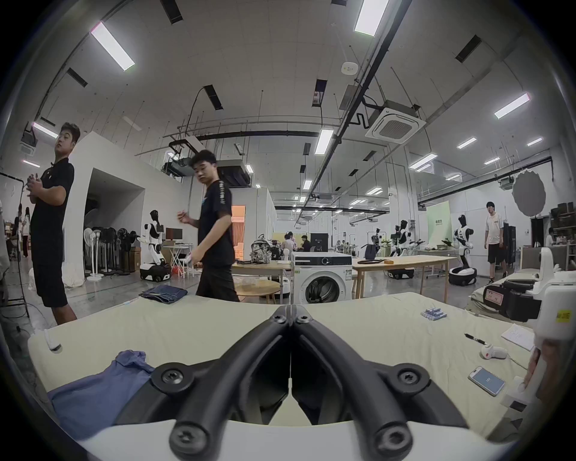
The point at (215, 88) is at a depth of 358.8cm.
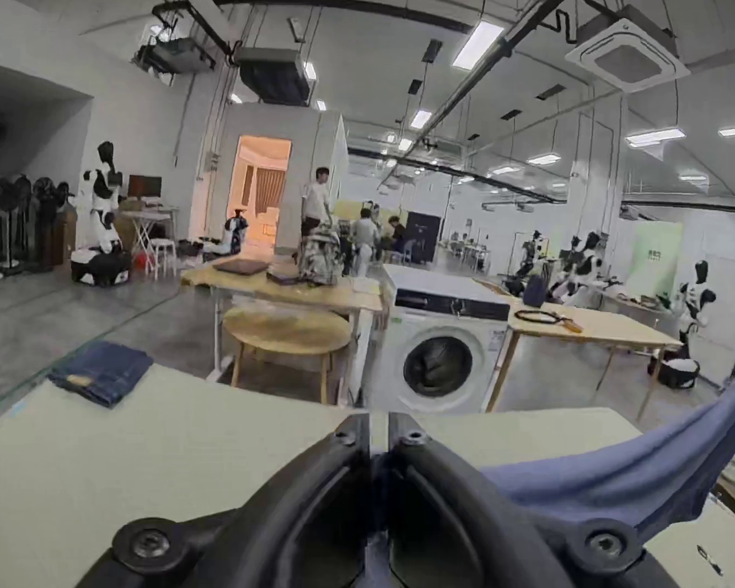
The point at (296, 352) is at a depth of 150.0cm.
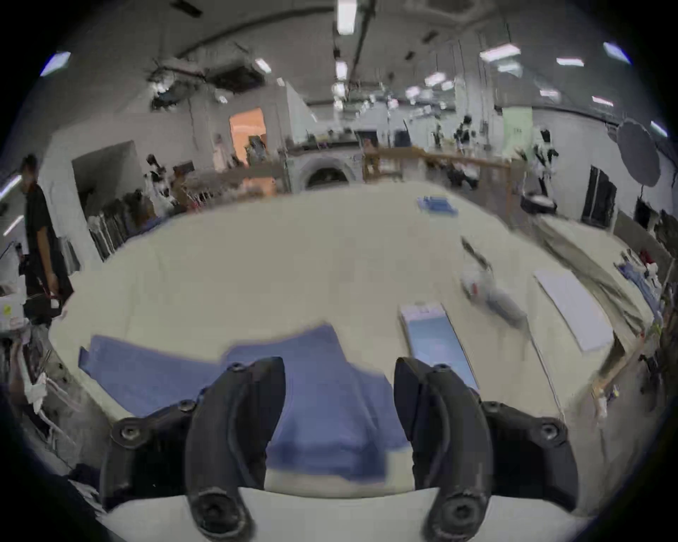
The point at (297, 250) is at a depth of 50.2cm.
